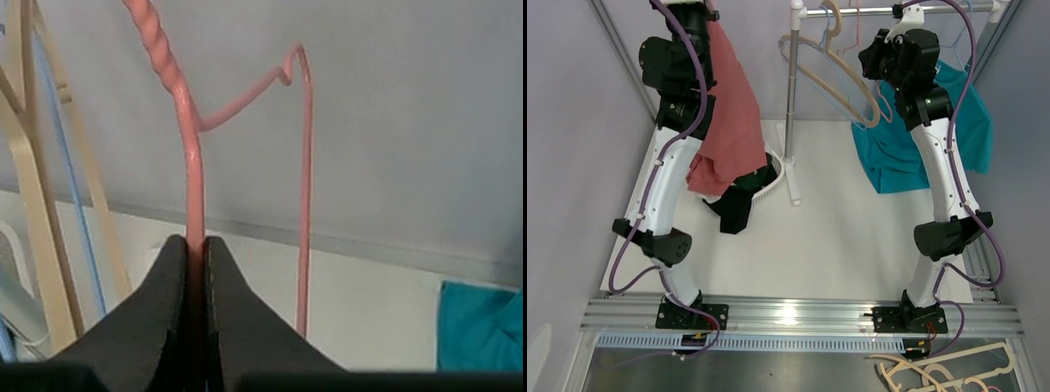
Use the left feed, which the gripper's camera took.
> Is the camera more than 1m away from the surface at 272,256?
No.
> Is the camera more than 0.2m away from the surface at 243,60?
Yes.
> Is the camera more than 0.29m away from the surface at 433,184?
Yes.
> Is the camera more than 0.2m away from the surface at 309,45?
Yes.
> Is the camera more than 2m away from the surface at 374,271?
No.
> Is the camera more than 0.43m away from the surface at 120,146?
Yes.
